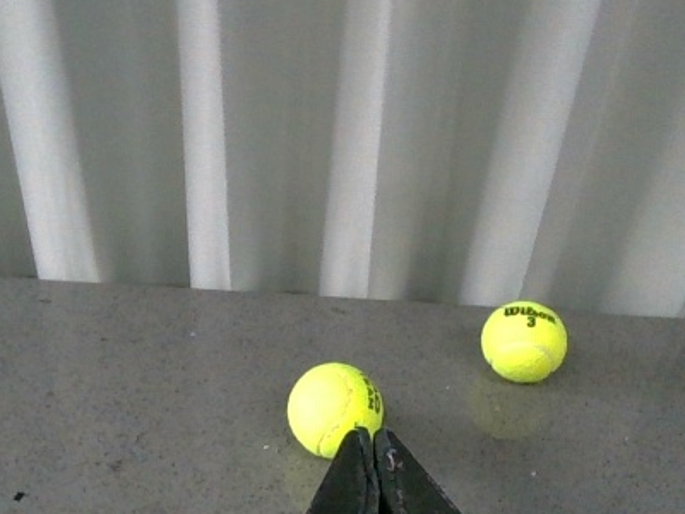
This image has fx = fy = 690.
Q: Pixel <26, 151> — depth in m? Number only.
A: 0.604
Q: What's the depth of pixel <84, 326> in this frame in m? Number only.
A: 0.595
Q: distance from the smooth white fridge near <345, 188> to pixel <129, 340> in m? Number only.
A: Can't see any smooth white fridge.
Q: At what distance from the camera does the tennis ball near <334, 408> appear in m? Number only.
A: 0.449
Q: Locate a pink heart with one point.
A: No pink heart visible.
